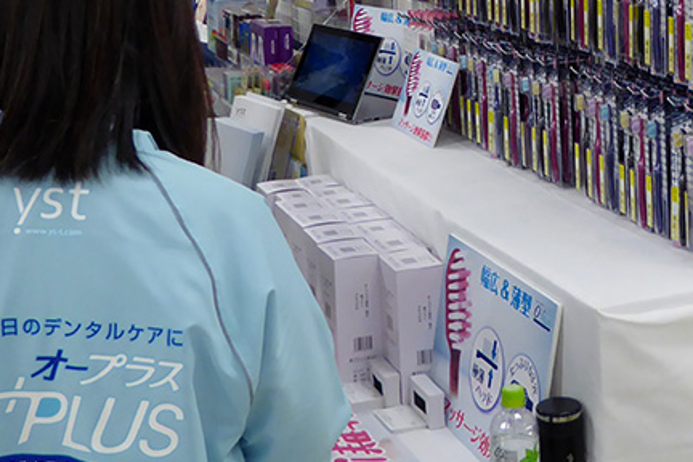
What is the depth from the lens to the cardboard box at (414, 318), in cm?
236.4
